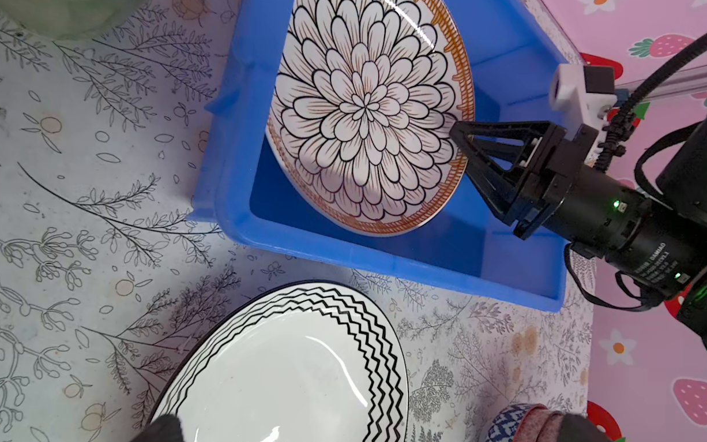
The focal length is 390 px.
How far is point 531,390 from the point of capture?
0.554 m

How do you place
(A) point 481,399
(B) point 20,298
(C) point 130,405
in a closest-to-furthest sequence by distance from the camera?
(B) point 20,298 → (C) point 130,405 → (A) point 481,399

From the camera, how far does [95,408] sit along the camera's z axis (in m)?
0.227

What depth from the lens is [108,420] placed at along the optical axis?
231 millimetres

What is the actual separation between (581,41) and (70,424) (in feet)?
2.764

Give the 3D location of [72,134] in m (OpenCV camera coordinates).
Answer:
(-0.152, -0.045, 0.219)

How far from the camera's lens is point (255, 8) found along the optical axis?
18.0cm

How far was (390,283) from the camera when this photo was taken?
37.5 centimetres

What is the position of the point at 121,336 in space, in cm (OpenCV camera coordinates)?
(-13.5, 6.3, 23.5)

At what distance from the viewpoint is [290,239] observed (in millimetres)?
191

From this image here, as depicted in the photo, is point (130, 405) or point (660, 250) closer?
point (130, 405)

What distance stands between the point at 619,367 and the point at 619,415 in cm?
7.8

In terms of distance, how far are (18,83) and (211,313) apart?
0.518 feet

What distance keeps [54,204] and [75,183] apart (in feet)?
0.046

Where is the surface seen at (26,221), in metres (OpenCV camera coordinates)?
(-0.167, 0.000, 0.207)

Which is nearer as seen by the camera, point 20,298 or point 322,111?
point 20,298

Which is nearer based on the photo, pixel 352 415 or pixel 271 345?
pixel 271 345

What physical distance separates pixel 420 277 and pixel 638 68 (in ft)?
2.522

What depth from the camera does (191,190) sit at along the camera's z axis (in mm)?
257

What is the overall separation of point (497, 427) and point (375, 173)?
31.4 cm

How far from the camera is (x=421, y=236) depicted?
388mm

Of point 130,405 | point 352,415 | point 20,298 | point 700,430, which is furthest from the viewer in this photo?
point 700,430

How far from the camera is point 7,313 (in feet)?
0.668
